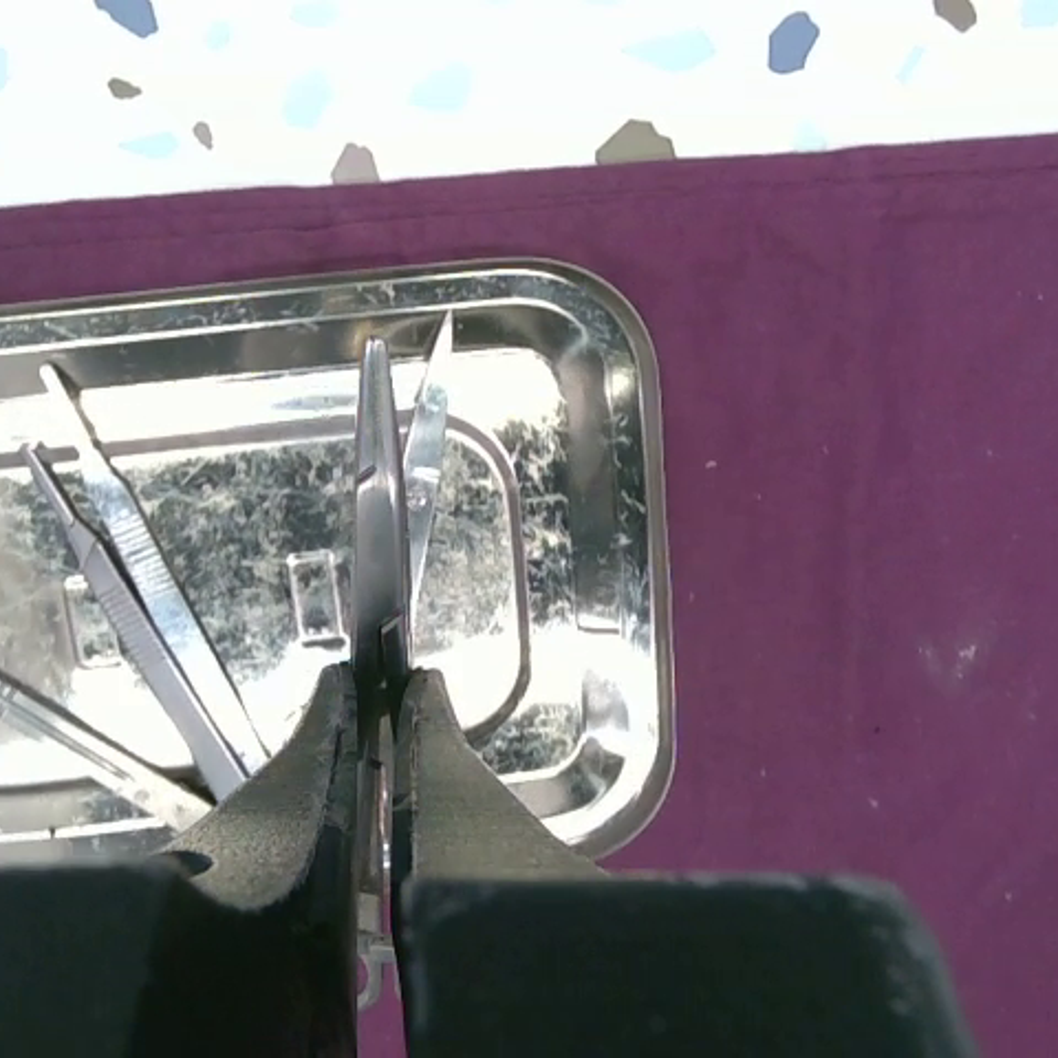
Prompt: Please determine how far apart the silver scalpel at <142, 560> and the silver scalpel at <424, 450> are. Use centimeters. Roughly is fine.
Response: 8

